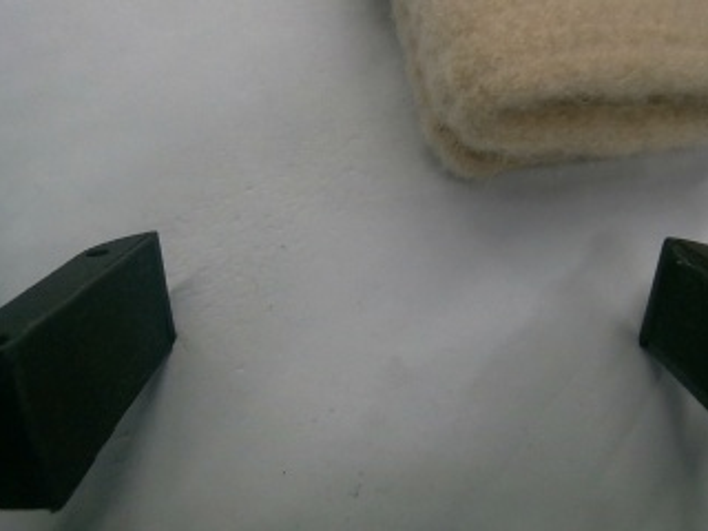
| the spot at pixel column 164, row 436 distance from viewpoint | 89 millimeters |
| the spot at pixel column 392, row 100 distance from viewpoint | 120 millimeters |
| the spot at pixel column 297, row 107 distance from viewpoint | 119 millimeters |
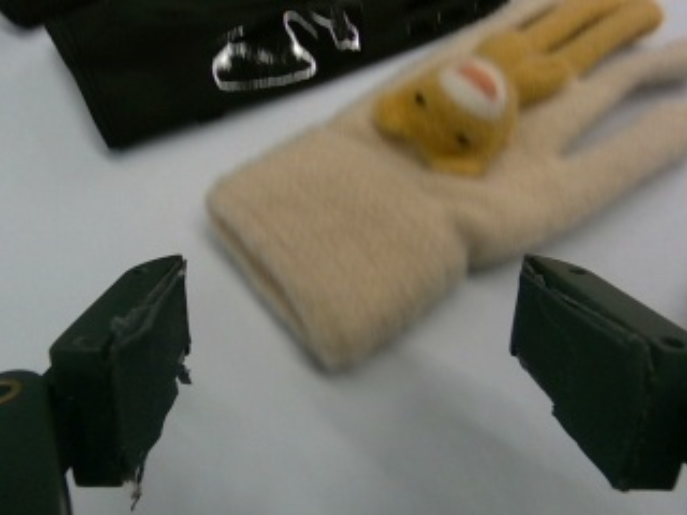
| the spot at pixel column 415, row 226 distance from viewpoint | 135 millimeters |
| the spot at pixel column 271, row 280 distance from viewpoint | 138 millimeters |
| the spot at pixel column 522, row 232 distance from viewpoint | 140 millimeters |
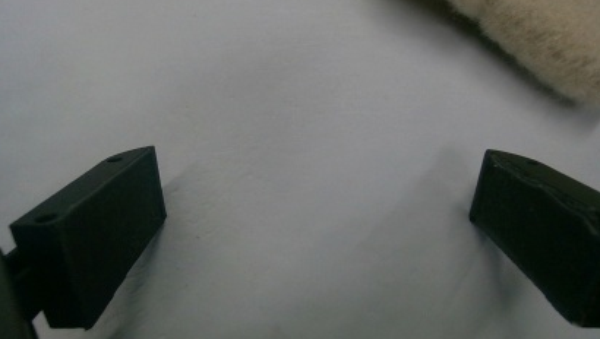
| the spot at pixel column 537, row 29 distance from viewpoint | 113 millimeters |
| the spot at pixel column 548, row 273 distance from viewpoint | 66 millimeters |
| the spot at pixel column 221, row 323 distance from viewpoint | 85 millimeters |
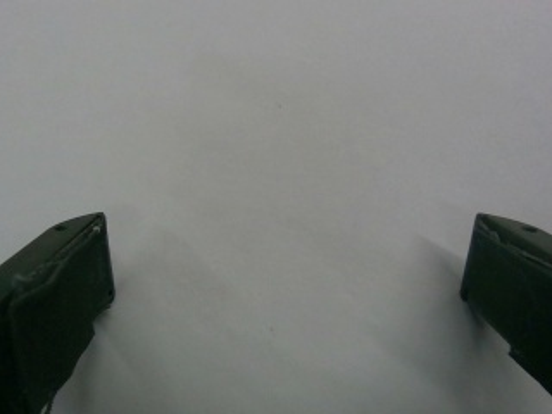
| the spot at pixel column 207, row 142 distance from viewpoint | 120 millimeters |
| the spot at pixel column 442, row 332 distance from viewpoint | 97 millimeters |
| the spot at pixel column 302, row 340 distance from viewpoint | 94 millimeters |
